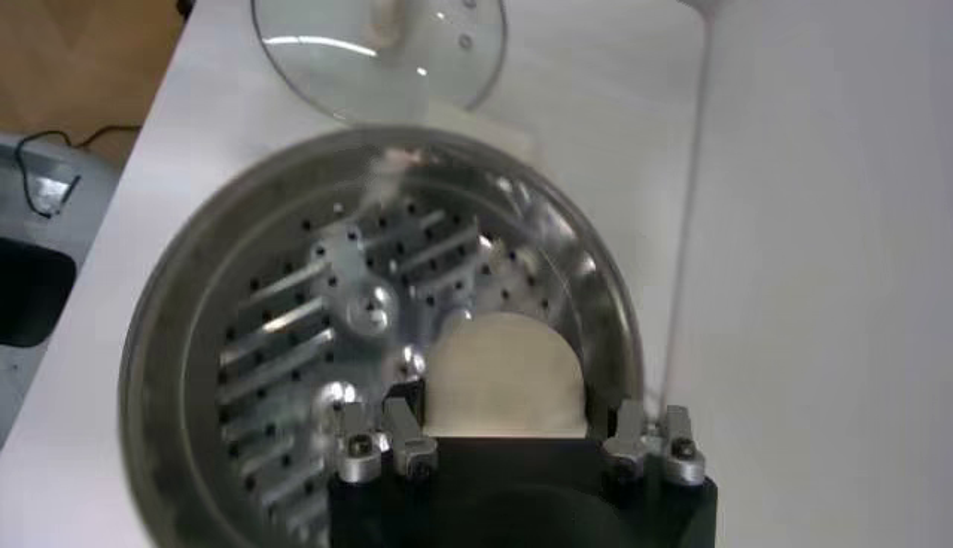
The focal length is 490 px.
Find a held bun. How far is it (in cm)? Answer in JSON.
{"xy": [505, 373], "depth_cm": 21.2}
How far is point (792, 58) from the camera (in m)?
0.496
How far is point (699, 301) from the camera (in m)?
0.545
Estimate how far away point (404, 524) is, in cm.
13.2
